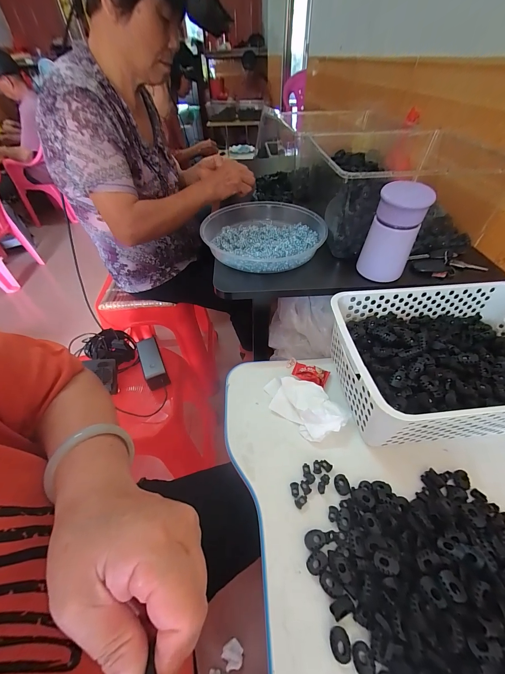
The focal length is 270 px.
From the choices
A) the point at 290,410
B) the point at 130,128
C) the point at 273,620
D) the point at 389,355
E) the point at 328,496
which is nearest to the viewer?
the point at 273,620

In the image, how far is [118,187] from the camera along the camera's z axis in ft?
1.821

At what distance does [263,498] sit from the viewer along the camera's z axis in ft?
1.057

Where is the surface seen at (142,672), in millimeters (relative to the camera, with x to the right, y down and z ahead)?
(-52, 157, 126)

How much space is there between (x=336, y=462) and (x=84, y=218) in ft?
2.651

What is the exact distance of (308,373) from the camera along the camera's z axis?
0.422 metres

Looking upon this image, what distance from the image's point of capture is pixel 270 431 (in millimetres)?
377

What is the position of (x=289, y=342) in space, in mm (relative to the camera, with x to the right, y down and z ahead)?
(71, 10, 514)

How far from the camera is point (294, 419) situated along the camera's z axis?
38.4 centimetres

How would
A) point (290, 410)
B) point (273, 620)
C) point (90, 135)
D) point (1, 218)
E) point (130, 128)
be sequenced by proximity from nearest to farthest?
point (273, 620), point (290, 410), point (90, 135), point (130, 128), point (1, 218)

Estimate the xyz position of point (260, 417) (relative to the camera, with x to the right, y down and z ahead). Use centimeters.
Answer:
(1.2, 11.7, 39.3)

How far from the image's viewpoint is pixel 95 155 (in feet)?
1.793

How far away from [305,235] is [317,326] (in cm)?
18.9

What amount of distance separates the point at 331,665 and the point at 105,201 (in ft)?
2.477

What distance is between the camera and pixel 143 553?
0.439ft

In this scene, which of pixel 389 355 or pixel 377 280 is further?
pixel 377 280

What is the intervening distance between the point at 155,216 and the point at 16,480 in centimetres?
51.0

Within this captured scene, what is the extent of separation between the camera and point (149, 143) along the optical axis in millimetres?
695

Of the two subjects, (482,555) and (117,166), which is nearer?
(482,555)

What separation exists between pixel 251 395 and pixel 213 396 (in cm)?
73.4

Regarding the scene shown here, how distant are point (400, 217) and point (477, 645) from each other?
17.52 inches

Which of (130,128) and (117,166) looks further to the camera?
(130,128)

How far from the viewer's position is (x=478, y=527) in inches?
10.87
